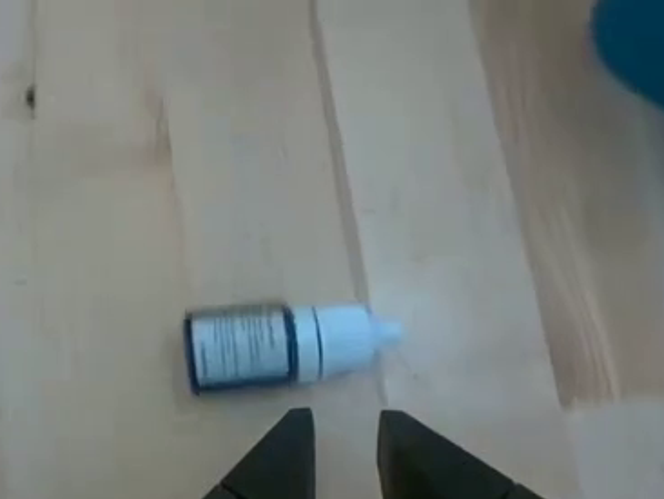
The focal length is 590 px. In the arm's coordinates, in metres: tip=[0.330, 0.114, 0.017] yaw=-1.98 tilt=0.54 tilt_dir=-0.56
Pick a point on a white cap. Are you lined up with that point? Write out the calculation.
White cap: pixel (343, 336)
Going straight down, the gripper lands at: (322, 432)
Gap right in the picture ≈ 0.003 m
Gap up in the picture ≈ 0.022 m
Picture right, in the arm's axes = (cos(yaw), sin(yaw)) = (cos(-1.98), sin(-1.98)) = (-0.398, -0.917)
Picture up, in the arm's axes = (-sin(yaw), cos(yaw)) = (0.917, -0.398)
Move = gap right · picture right + gap up · picture up = 0.003 · (-0.398, -0.917) + 0.022 · (0.917, -0.398) = (0.019, -0.012) m
Goal = tip + move = (0.330, 0.114) + (0.019, -0.012) = (0.349, 0.102) m
Length of the move = √(0.019² + (-0.012)²) = 0.022 m
Lined up (within 0.02 m)? 0.022 ≥ 0.02, so no
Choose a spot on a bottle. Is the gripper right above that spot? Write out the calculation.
Bottle: pixel (258, 345)
Going straight down, the gripper lands at: (322, 432)
Gap right in the picture ≈ -0.016 m
Gap up in the picture ≈ 0.019 m
Picture right, in the arm's axes = (cos(yaw), sin(yaw)) = (cos(-1.98), sin(-1.98)) = (-0.398, -0.917)
Picture up, in the arm's axes = (-sin(yaw), cos(yaw)) = (0.917, -0.398)
Move = gap right · picture right + gap up · picture up = -0.016 · (-0.398, -0.917) + 0.019 · (0.917, -0.398) = (0.024, 0.007) m
Goal = tip + move = (0.330, 0.114) + (0.024, 0.007) = (0.354, 0.121) m
Length of the move = √(0.024² + 0.007²) = 0.025 m
Lined up (within 0.02 m)? 0.025 ≥ 0.02, so no
